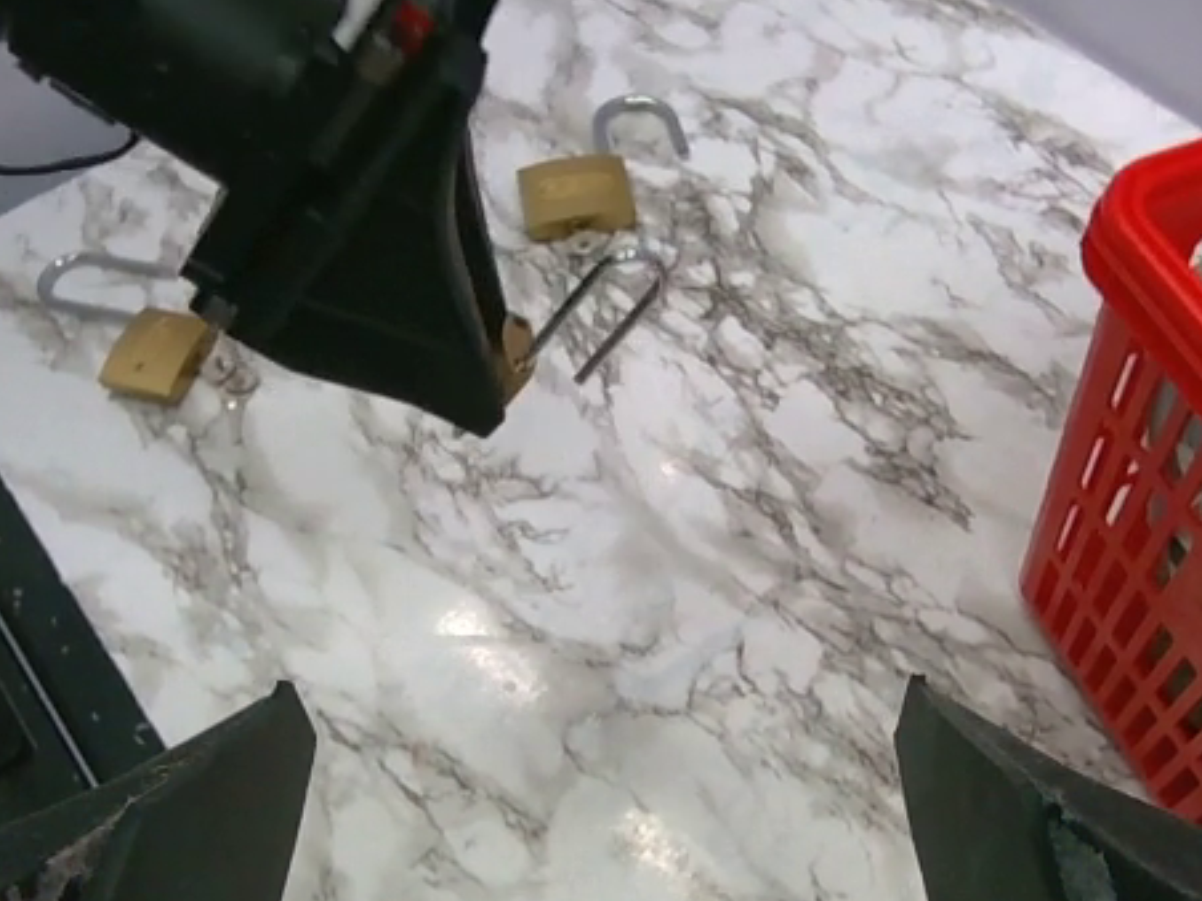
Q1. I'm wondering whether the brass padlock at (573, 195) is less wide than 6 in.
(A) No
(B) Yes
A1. (B) Yes

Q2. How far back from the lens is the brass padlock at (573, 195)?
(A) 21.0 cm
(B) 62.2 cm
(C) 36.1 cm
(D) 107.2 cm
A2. (B) 62.2 cm

